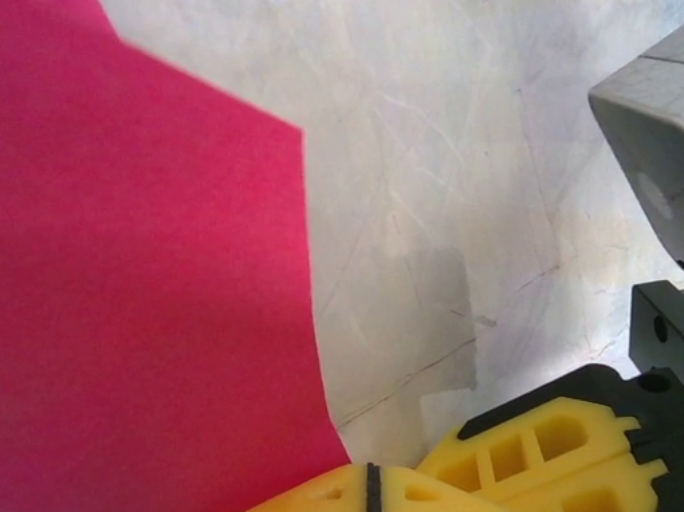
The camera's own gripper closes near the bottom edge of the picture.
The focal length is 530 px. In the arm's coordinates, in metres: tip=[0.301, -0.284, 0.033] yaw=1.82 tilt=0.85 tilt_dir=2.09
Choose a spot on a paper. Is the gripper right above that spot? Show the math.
Paper: at (138, 397)
Where the gripper would land: (324, 469)
Offset right in the image ≈ -0.033 m
Offset up in the image ≈ 0.026 m
Image right, in the arm's axes = (cos(yaw), sin(yaw)) = (cos(1.82), sin(1.82)) = (-0.247, 0.969)
Image up, in the arm's axes = (-sin(yaw), cos(yaw)) = (-0.969, -0.247)
Move = offset right * image right + offset up * image up = -0.033 * (-0.247, 0.969) + 0.026 * (-0.969, -0.247) = (-0.017, -0.038) m
New position = tip + move = (0.301, -0.284) + (-0.017, -0.038) = (0.284, -0.322) m
Length of the move = sqrt((-0.017)^2 + (-0.038)^2) = 0.042 m
Lined up (within 0.02 m)? 0.042 >= 0.02, so no
